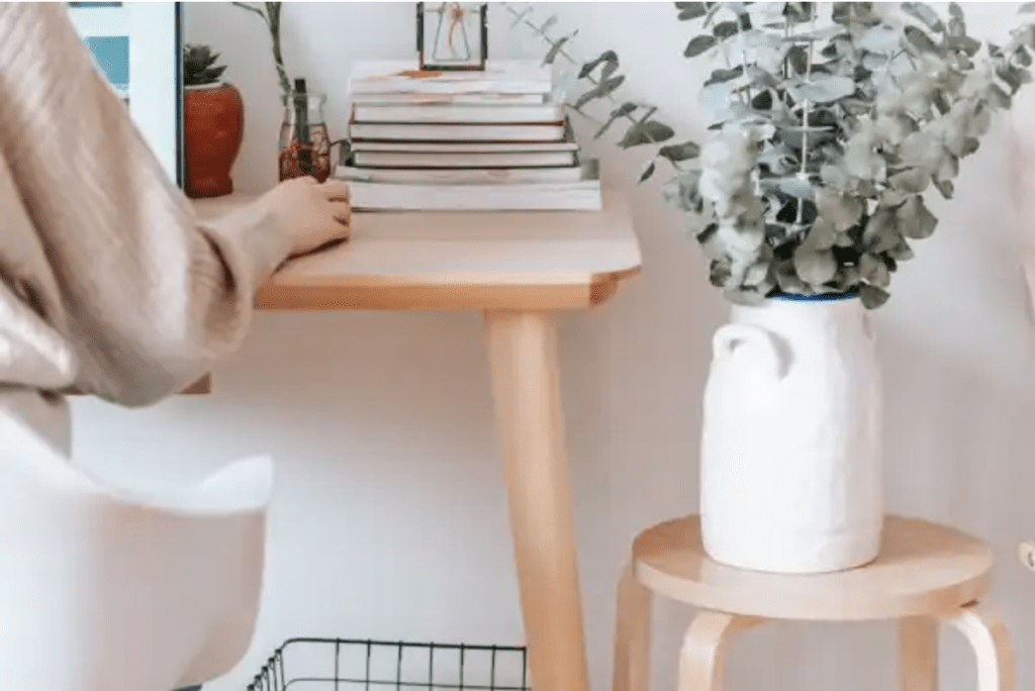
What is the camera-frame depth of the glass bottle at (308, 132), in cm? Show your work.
Edge pixels: (304, 92), (304, 175)
Physical size across the line of sight ~ 9.6 cm
Size in pixels = 175 - 92 = 83 px
Focal length ~ 2910 px
Depth = focal length * physical size / size in pixels = 2910 * 9.6 / 83 = 336.6 cm
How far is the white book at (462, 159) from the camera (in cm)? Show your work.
Edge pixels: (351, 159), (575, 159)
Physical size across the line of sight ~ 25.7 cm
Size in pixels = 575 - 351 = 224 px
Depth = focal length * physical size / size in pixels = 2910 * 25.7 / 224 = 333.9 cm
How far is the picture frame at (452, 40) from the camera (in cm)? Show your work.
Edge pixels: (416, 36), (487, 36)
Physical size across the line of sight ~ 8.5 cm
Size in pixels = 487 - 416 = 71 px
Depth = focal length * physical size / size in pixels = 2910 * 8.5 / 71 = 348.4 cm
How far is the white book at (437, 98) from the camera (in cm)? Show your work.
Edge pixels: (350, 98), (548, 98)
Physical size across the line of sight ~ 22.6 cm
Size in pixels = 548 - 350 = 198 px
Depth = focal length * physical size / size in pixels = 2910 * 22.6 / 198 = 332.2 cm
